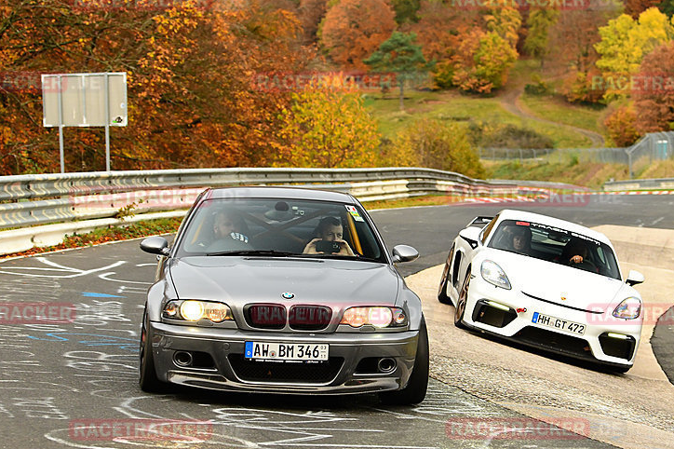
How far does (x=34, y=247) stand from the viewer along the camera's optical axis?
14490 mm

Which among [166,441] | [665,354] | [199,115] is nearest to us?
[166,441]

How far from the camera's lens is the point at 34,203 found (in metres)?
14.6

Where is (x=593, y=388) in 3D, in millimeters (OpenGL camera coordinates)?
(2307, -1478, -8780)

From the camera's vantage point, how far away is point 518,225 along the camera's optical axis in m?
11.8

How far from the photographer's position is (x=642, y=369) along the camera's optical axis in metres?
10.8

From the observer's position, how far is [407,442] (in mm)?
5480

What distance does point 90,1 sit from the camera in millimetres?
24753

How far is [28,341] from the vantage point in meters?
7.92

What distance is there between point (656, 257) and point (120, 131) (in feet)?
54.0

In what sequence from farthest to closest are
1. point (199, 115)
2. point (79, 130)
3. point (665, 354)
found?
point (199, 115) → point (79, 130) → point (665, 354)

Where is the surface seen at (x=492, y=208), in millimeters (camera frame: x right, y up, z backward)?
(4956, 518, -31008)

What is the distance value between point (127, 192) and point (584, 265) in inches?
375

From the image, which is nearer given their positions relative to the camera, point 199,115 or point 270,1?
point 199,115

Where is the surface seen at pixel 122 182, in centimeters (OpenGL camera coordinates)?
(-388, 77, -1771)

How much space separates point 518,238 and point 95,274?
5289 millimetres

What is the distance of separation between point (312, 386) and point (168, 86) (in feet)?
83.8

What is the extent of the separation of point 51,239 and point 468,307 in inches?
289

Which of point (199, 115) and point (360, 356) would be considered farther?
point (199, 115)

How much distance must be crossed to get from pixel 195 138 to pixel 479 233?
23137 mm

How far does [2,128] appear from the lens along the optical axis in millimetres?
24568

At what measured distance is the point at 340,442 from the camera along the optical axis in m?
5.34

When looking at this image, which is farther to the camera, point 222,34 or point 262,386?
point 222,34
